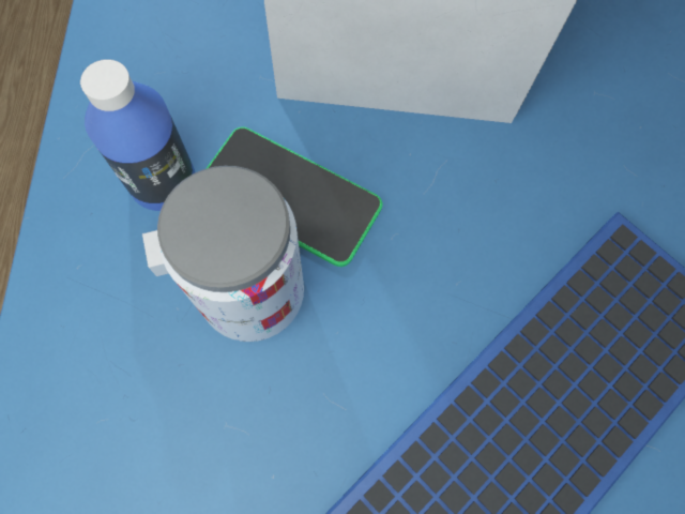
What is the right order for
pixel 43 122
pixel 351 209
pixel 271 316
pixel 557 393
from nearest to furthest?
1. pixel 271 316
2. pixel 557 393
3. pixel 351 209
4. pixel 43 122

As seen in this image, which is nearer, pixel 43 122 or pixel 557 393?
pixel 557 393

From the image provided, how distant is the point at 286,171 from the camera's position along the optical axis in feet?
1.701

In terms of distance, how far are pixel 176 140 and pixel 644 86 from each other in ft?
1.405

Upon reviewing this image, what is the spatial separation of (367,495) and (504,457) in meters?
0.102

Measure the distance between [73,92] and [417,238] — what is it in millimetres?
338

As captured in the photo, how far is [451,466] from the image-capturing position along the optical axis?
0.434 m

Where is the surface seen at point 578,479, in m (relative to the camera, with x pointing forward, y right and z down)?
(0.433, 0.169, 0.159)

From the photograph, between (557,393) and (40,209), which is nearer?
(557,393)

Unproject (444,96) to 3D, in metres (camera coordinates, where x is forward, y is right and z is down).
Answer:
(0.523, 0.088, -0.138)

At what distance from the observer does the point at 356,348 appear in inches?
18.80

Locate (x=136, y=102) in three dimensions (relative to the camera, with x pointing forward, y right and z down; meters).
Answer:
(0.405, -0.138, -0.103)

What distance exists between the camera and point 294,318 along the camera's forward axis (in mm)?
484

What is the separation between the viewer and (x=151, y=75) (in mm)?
557

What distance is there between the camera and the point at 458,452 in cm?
43.7

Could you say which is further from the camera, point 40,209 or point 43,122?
point 43,122

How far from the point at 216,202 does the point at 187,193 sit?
1.9 centimetres

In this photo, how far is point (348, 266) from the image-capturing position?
500mm

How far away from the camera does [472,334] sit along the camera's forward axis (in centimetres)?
48.3

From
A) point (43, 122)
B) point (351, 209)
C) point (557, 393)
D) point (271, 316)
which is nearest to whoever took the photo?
point (271, 316)

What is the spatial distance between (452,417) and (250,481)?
15.5 centimetres

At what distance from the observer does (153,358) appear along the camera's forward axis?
18.56 inches

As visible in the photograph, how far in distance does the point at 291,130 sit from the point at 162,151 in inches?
5.44
